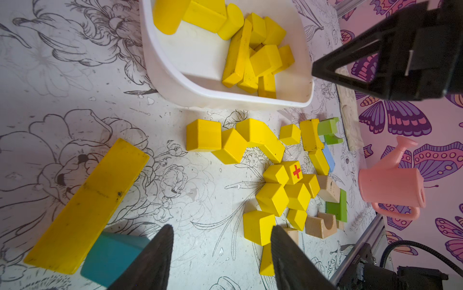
The lateral and vertical move bringing the gripper in line with the teal block seen at (x=110, y=256) is 8.6 cm to the left and 4.1 cm down.
The red cross seen at (x=295, y=172) lies roughly 19.7 cm from the fingertips.
To grasp the long yellow plank seen at (x=87, y=206), the jaws have to slide left.
Looking down the gripper's axis, the fingertips are behind the long yellow plank seen at (x=87, y=206) by 2.5 cm.
